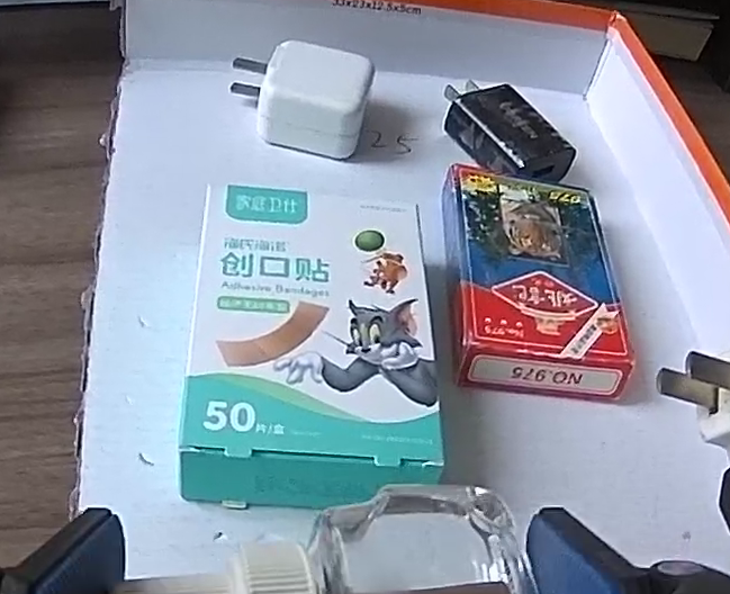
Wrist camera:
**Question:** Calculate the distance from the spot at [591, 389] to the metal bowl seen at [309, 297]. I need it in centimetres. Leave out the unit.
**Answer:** No metal bowl in view

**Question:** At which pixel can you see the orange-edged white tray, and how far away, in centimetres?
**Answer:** [681, 131], 31.7 cm

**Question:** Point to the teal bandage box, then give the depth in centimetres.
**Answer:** [309, 340], 22.9 cm

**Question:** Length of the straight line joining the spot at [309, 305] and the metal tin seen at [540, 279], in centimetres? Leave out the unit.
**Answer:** Metal tin not found

